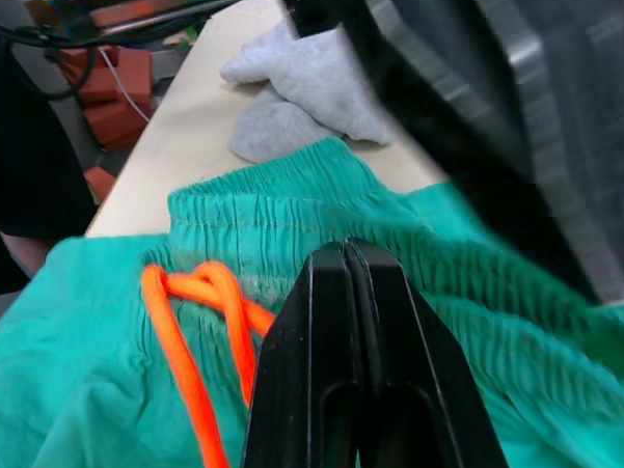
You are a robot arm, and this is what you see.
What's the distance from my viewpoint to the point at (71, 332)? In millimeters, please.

123 millimeters

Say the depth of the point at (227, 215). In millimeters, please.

117 millimeters

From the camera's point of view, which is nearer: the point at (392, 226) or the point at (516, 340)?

The point at (516, 340)

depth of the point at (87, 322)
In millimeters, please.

125 millimeters

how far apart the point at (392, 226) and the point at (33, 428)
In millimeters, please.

107 millimeters

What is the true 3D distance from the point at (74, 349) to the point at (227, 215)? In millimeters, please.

60 millimeters

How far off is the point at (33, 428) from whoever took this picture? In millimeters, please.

103 millimeters

